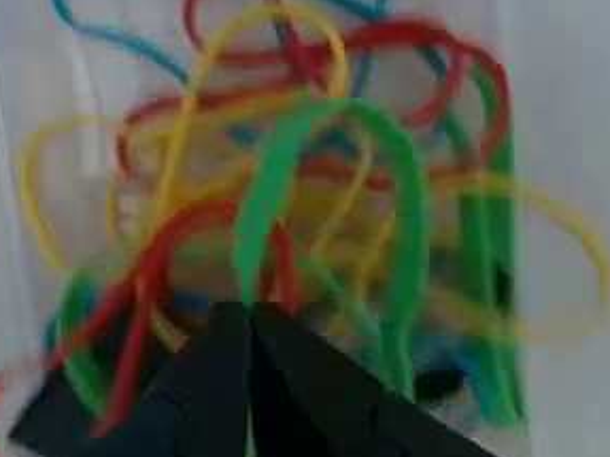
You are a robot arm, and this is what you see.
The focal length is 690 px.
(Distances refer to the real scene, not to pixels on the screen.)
Q: Work out how far the spot at (398, 366) is from the spot at (555, 160).
A: 0.061m.
Q: From this vantage point, how far off is the spot at (398, 366)?
A: 0.137m.
Q: Looking at this photo, would you say the spot at (213, 436) is nearer to the camera than the spot at (555, 160)? Write 1 for yes and 0 for no.
A: 1
Q: Calculate the distance from the spot at (502, 443) to the spot at (94, 407).
A: 0.094m.
